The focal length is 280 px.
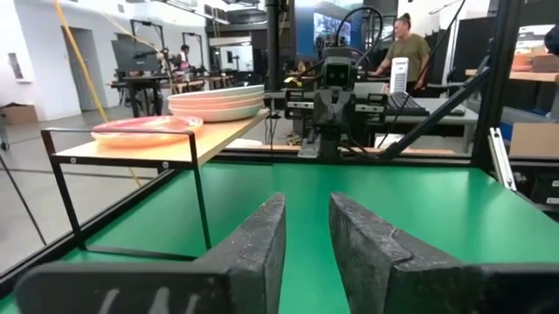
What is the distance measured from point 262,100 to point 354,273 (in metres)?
0.543

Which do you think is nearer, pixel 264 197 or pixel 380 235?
pixel 380 235

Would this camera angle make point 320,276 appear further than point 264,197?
No

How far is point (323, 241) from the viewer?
42.4 cm

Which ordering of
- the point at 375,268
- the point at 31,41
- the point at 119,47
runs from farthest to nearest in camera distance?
the point at 31,41 > the point at 119,47 > the point at 375,268

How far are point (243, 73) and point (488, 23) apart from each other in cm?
329.2

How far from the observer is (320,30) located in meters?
1.056

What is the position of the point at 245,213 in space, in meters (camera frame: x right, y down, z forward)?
(-0.065, 0.097, 0.515)

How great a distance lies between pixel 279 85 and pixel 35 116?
18.516ft

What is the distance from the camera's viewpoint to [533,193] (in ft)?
2.242

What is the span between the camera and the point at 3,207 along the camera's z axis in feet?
7.980

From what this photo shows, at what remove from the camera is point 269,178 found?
2.201 ft

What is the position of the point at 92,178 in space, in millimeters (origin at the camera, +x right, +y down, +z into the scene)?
(-2020, 199, 2986)

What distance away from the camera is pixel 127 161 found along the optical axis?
1.139 ft

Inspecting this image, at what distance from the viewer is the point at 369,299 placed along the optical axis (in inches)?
2.72

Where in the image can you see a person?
[409, 48]

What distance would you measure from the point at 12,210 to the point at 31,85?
3.517 metres

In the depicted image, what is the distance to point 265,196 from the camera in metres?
0.577
